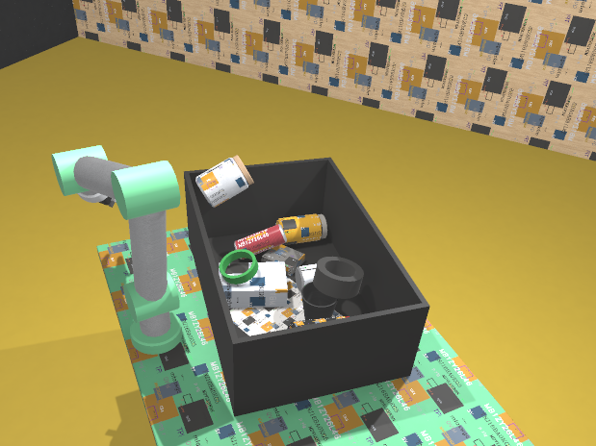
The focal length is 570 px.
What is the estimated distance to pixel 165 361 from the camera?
4.129 feet

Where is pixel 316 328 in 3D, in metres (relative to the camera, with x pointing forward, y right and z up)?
(1.066, 0.034, -0.198)

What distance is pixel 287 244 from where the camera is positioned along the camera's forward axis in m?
1.590

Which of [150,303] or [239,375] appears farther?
[150,303]

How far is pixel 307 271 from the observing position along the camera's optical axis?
1.425 m

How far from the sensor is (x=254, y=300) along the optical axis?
4.556ft

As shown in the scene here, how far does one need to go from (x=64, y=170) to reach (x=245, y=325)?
1.717 ft

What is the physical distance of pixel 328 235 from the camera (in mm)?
1653

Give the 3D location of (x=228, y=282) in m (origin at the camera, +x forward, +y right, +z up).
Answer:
(1.381, -0.167, -0.143)

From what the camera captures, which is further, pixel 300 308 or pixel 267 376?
pixel 300 308

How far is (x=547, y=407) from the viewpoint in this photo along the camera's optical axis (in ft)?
6.857

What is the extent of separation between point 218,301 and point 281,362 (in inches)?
7.05

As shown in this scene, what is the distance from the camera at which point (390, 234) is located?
291.0 cm

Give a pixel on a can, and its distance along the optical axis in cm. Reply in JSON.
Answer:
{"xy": [262, 240], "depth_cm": 150.8}

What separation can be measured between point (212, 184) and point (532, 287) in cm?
183.8

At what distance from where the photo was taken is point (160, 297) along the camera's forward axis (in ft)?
3.948

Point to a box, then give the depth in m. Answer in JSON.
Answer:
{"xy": [284, 257], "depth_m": 1.524}

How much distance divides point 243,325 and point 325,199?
0.469 m

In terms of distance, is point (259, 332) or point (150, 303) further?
point (259, 332)
